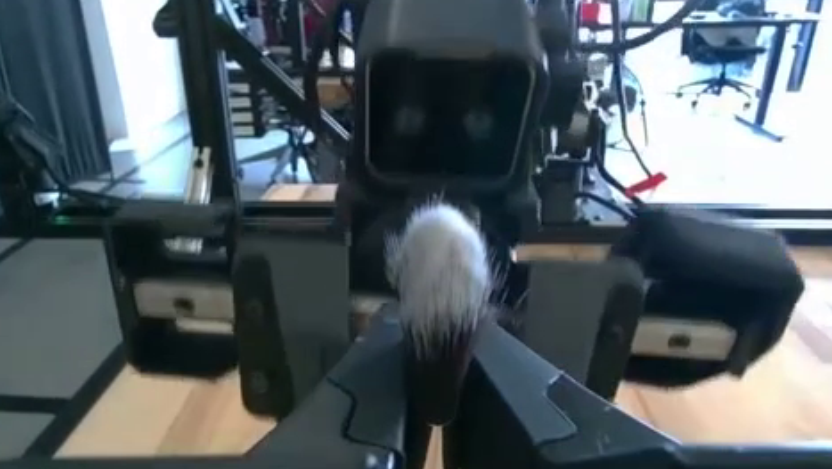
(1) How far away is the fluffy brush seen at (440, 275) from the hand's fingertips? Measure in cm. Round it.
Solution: 4 cm
